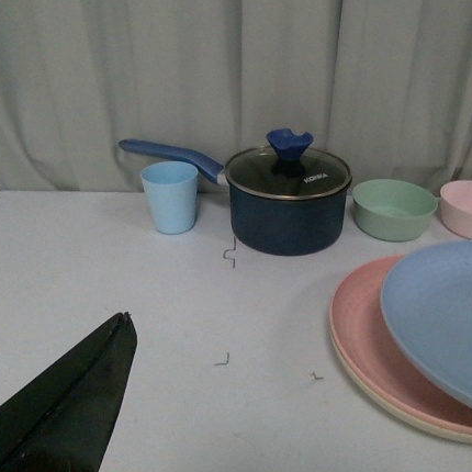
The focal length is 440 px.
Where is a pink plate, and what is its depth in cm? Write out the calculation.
Location: (364, 317)
Opposite edges: (348, 275), (458, 440)
Span in the image = √((458 − 348)² + (440 − 275)²) = 198 px
Actual span ≈ 18.7 cm
Depth = focal length × actual span / span in the image = 440 × 18.7 / 198 = 41.6 cm
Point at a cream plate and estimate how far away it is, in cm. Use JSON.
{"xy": [419, 423], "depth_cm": 34.5}
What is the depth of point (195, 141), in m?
0.65
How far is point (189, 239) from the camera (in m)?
0.60
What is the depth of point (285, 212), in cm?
53.0
